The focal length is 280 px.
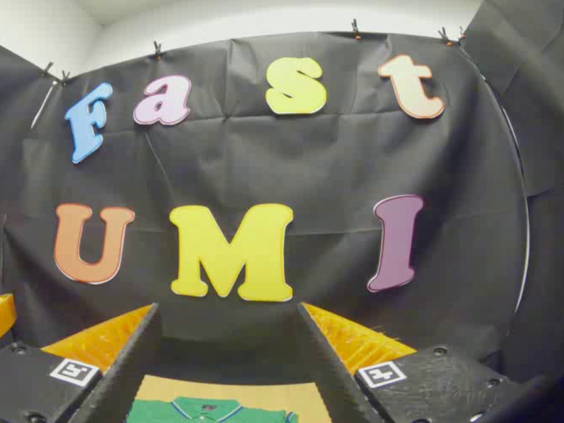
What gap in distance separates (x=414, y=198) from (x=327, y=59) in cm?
75.0

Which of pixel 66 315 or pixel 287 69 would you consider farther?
pixel 287 69

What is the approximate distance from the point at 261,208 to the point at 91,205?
1.906 feet

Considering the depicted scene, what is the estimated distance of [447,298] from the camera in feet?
2.333

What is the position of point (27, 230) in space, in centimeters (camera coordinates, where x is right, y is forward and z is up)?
(-92.4, 67.7, -11.3)

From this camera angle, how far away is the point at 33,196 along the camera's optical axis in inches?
28.29

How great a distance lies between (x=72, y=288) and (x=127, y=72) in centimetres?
113.2

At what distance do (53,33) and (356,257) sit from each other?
384.7 cm

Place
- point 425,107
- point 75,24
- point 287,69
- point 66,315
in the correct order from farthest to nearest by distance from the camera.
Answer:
point 75,24, point 287,69, point 425,107, point 66,315

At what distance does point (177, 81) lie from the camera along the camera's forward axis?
94.9 cm

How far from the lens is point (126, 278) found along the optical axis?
2.325 feet

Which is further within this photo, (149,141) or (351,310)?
(149,141)

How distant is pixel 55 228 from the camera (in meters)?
0.706

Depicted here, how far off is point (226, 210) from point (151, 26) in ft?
10.319

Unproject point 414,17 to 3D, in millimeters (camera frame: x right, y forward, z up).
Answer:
(1700, 2037, 2365)

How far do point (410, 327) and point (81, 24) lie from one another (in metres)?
4.563

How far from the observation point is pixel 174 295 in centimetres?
71.4

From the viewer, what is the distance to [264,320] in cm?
71.1

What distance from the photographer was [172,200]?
79.1cm

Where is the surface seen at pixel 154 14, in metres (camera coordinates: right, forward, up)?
(-1.508, 2.324, 2.899)

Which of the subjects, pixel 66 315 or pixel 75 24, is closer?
pixel 66 315

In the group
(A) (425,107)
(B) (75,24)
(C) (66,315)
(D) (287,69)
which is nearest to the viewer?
(C) (66,315)

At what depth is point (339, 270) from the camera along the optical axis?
2.409 feet
